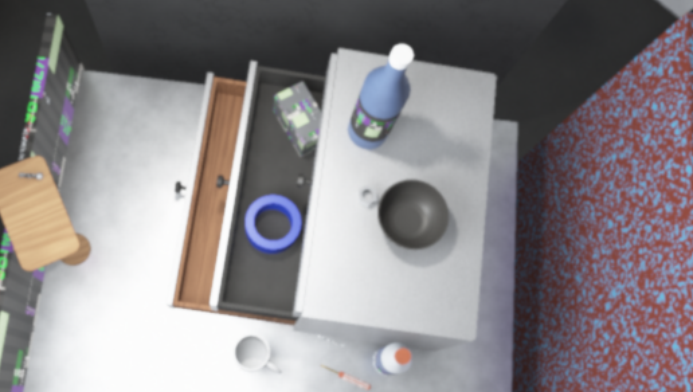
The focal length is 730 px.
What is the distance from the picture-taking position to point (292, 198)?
1475 millimetres

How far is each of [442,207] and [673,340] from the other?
1.375 ft

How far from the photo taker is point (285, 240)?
1.400 meters

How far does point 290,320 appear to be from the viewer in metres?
1.405

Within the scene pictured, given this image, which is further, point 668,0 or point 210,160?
point 668,0

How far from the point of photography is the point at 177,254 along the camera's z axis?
1422 mm

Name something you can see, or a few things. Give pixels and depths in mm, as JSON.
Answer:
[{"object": "bowl", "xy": [412, 214], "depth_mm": 1317}, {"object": "mug", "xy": [253, 353], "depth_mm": 1468}, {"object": "bottle", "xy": [380, 101], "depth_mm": 1154}, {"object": "box", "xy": [298, 117], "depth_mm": 1442}]

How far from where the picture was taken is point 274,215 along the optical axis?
146.0 centimetres

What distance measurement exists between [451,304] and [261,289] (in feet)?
1.225

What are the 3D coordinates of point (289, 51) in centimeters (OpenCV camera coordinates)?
(-14.1, -35.4, 181.1)

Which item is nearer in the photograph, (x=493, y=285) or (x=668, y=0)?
(x=493, y=285)

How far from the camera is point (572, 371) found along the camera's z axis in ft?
4.884

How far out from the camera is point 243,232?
1.442m

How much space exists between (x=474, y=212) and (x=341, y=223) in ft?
0.799

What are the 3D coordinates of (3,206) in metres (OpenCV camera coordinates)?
(-0.565, 0.016, 1.184)

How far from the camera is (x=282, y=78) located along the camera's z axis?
150.0 cm

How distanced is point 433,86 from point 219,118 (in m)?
0.481
